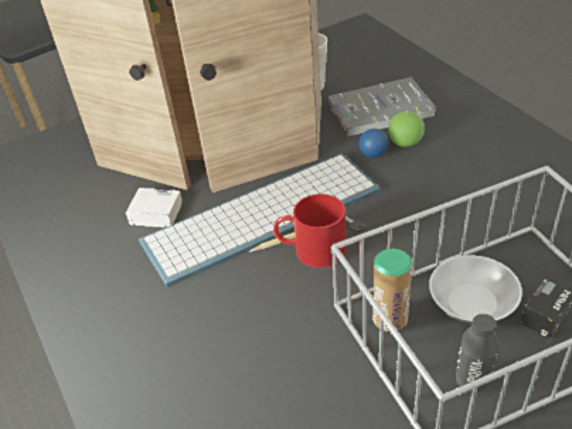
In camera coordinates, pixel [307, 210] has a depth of 116 cm.
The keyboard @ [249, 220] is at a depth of 122 cm.
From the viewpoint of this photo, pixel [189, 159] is 140 cm away.
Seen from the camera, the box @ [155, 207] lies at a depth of 125 cm.
